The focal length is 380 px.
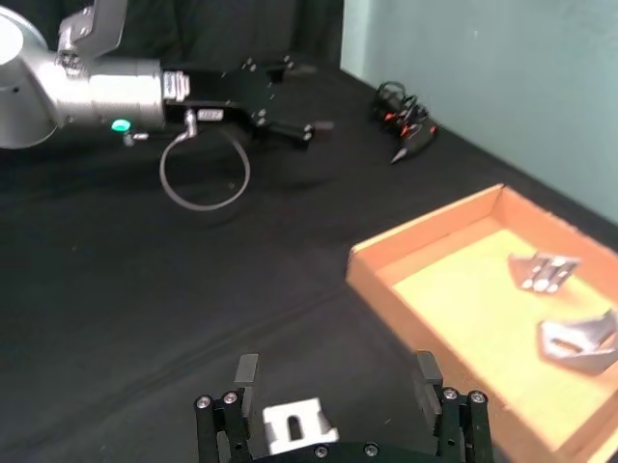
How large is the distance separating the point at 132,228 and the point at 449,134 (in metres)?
0.45

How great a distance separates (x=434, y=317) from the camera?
31.2cm

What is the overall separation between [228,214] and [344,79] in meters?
0.43

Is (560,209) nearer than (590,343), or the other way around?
(590,343)

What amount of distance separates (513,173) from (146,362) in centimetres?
47.7

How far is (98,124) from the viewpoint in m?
0.31

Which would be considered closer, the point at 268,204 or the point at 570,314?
the point at 570,314

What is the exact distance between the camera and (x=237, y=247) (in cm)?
35.9

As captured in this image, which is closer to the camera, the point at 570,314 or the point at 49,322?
the point at 49,322

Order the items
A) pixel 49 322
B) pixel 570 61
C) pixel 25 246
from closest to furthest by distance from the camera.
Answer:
1. pixel 49 322
2. pixel 25 246
3. pixel 570 61

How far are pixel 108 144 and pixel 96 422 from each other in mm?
351

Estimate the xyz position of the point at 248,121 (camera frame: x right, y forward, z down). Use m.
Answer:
(-0.053, 0.336, -0.099)

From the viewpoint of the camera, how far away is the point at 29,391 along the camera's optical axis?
24.9cm

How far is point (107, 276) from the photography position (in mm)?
323

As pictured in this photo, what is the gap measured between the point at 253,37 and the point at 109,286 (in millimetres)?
688

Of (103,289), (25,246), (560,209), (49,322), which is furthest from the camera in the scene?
(560,209)

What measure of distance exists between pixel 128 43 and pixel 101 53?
545mm

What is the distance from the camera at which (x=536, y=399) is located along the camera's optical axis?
26.4 centimetres

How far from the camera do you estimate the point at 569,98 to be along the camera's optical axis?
673 millimetres

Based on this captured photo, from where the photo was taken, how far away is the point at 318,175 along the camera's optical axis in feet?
1.51

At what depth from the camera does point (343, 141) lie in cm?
52.7

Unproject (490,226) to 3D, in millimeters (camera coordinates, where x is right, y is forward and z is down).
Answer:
(196, 409, -7)

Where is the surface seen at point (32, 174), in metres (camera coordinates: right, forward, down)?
(-0.306, 0.418, -0.065)
